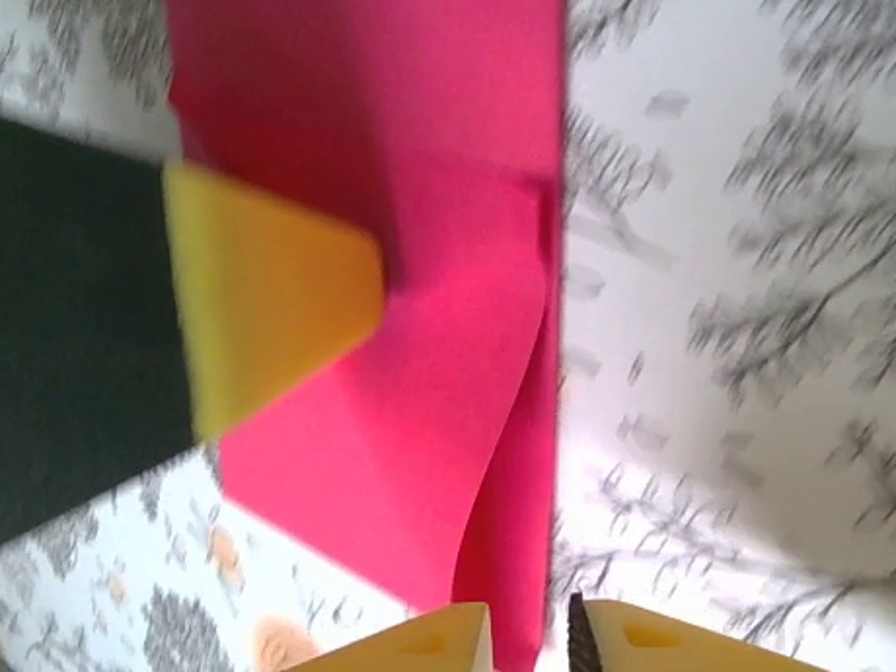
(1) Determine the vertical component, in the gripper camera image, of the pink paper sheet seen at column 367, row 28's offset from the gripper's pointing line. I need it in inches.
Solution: Up 2.6 inches.
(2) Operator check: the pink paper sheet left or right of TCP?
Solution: Left.
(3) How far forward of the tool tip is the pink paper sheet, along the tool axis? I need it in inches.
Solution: 2.4 inches.
